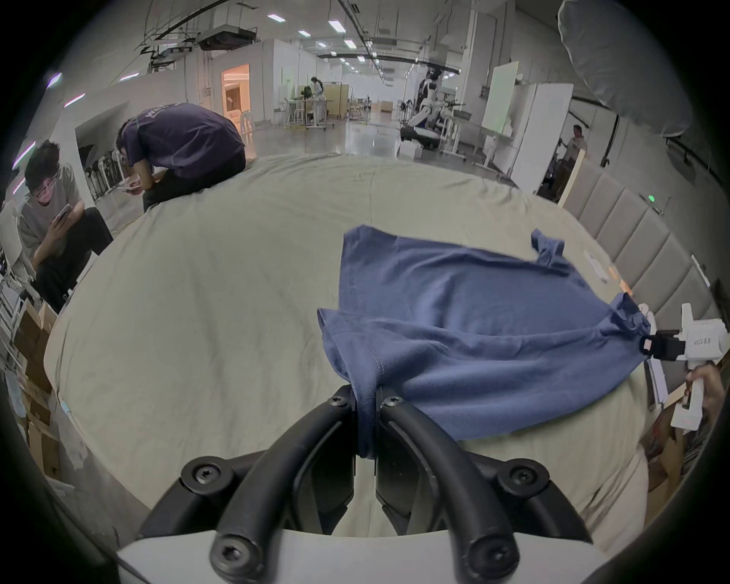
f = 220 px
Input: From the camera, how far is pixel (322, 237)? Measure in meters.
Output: Pixel (322, 237) is at a depth of 0.392 meters.
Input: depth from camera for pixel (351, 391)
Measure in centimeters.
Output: Looking through the camera, pixel (351, 391) is about 10.0 centimeters away.
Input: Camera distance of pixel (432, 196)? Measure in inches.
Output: The estimated depth of pixel (432, 196) from the camera is 22.6 inches.
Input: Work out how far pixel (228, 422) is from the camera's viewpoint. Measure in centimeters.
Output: The camera sees pixel (228, 422) at a depth of 17.8 centimeters.
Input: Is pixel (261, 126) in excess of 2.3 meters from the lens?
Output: yep
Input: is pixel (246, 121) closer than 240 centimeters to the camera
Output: nope
